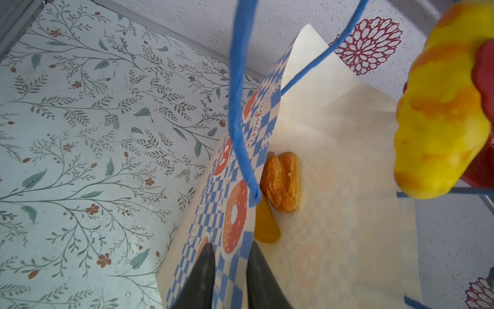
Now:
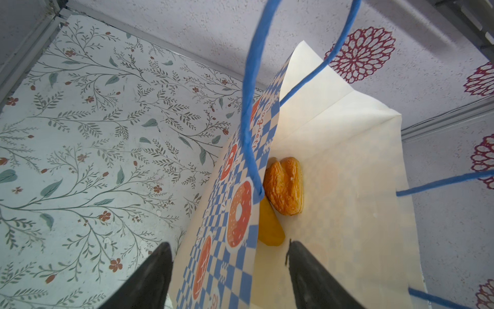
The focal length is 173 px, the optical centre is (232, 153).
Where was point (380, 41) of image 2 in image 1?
[386, 33]
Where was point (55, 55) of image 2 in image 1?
[39, 34]
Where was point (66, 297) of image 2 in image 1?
[51, 293]
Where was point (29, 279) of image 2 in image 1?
[10, 274]
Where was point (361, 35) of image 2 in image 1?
[367, 26]
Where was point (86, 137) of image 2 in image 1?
[73, 125]
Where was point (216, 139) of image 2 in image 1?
[212, 132]
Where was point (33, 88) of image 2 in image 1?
[14, 70]
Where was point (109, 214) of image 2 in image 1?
[97, 207]
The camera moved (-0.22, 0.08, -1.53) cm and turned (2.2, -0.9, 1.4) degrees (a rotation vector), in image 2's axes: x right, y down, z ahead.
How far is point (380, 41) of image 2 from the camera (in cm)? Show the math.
Same point in image 1: (386, 33)
Lens distortion: small, but non-square pixels can throw off triangulation
Depth by eye: about 43.1 cm
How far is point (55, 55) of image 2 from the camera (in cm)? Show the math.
Same point in image 1: (39, 34)
Lens distortion: small, but non-square pixels can throw off triangulation
Depth by eye: about 34.7 cm
